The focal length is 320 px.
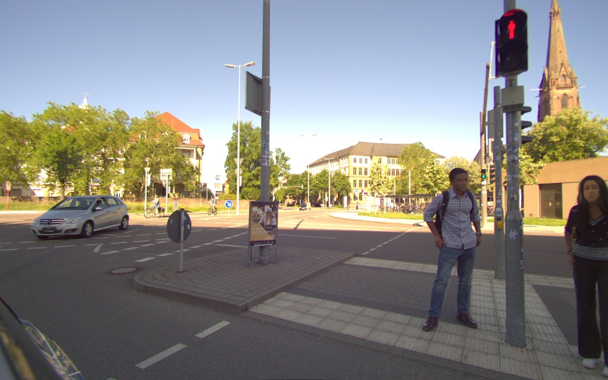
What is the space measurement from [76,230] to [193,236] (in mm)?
4173

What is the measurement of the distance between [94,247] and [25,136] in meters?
61.9

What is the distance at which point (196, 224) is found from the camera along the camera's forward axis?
59.3 ft

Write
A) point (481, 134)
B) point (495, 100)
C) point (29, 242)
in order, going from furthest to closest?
point (481, 134) > point (29, 242) > point (495, 100)

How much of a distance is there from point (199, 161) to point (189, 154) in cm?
285

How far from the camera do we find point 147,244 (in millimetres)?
10325

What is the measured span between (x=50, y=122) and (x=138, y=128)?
1356 centimetres

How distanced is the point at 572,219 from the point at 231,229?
13310 millimetres

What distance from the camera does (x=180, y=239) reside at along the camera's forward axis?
11566mm

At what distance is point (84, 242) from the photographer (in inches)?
428

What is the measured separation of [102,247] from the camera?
9763 millimetres

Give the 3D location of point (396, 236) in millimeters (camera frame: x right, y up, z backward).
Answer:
(3755, -1778, -12167)

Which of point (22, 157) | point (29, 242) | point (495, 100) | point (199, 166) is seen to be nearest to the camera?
point (495, 100)

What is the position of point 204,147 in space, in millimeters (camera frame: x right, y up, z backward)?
(-23530, 10090, -78122)

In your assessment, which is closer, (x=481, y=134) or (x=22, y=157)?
(x=481, y=134)

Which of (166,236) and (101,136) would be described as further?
(101,136)

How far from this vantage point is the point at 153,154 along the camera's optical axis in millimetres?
62953

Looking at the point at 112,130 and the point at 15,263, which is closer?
the point at 15,263

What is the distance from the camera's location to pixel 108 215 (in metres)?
13.5

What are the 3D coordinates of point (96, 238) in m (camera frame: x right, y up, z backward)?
(-7.73, -1.84, -12.02)

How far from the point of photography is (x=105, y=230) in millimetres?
13372

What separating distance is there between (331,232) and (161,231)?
306 inches

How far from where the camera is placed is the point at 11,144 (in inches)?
2119
